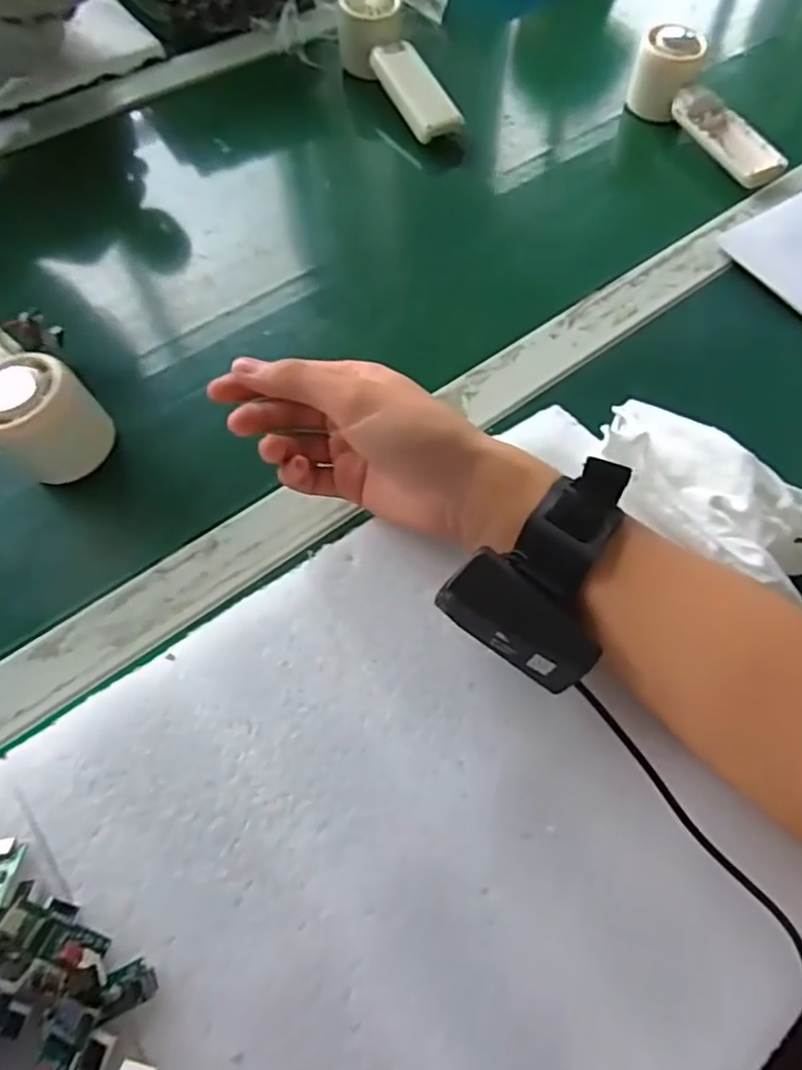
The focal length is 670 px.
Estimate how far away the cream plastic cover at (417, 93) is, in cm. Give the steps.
Endpoints: (385, 47), (445, 137)
True size ≈ 9.2 cm
Apparent size = √((445 - 385)² + (137 - 47)²) = 108 px
Depth = focal length × true size / apparent size = 670 × 9.2 / 108 = 57.1 cm
